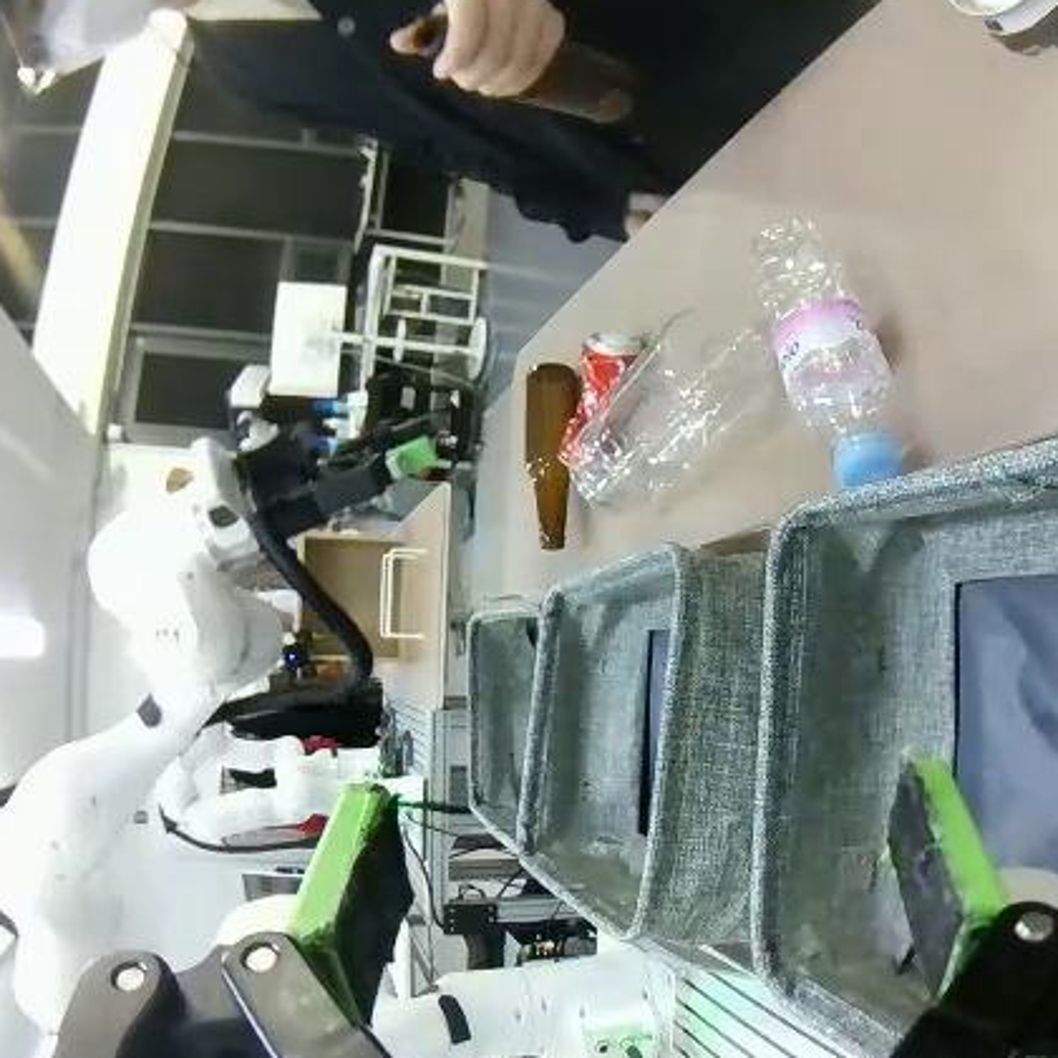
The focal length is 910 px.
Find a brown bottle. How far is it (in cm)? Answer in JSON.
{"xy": [550, 386], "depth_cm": 94.2}
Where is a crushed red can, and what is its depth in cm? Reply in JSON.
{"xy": [605, 353], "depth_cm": 78.7}
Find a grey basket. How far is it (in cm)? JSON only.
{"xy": [673, 882], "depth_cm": 44.8}
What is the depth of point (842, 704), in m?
0.416
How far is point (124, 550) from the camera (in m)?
0.695
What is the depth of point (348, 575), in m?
2.744
